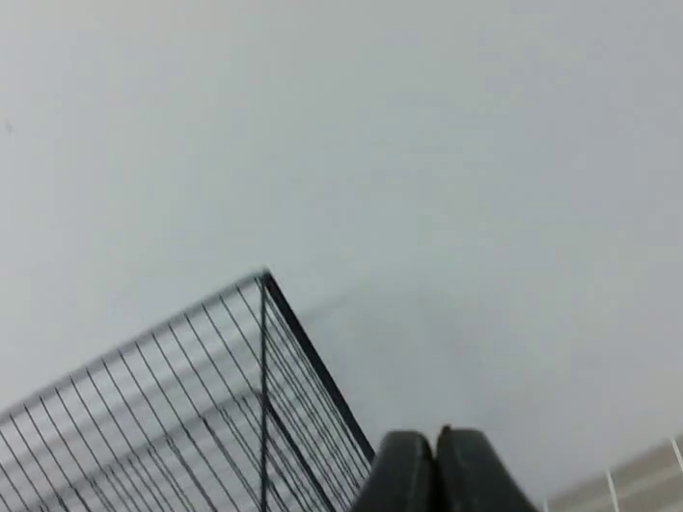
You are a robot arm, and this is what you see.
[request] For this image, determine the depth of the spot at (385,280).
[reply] 22.9in
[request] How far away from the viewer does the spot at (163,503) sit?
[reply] 25.2in
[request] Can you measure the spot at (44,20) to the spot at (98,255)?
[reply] 6.0in
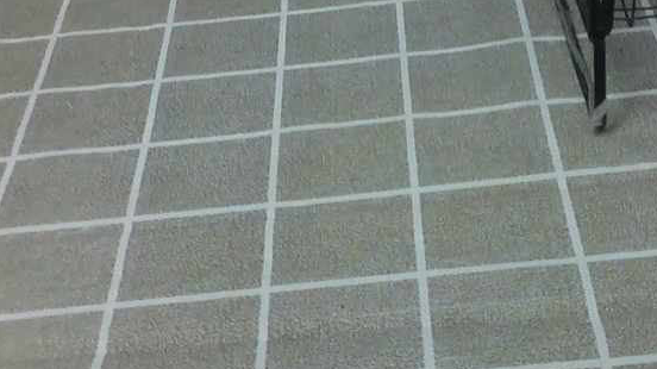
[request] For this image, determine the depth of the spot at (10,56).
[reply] 17.4in
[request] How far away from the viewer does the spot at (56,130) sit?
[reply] 15.8in
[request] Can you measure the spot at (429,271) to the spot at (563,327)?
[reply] 1.8in
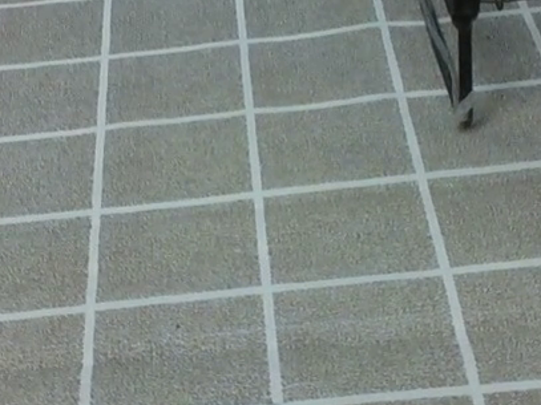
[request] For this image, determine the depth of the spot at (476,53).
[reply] 15.5in
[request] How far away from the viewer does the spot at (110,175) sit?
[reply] 14.2in
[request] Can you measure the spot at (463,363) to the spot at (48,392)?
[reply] 4.1in
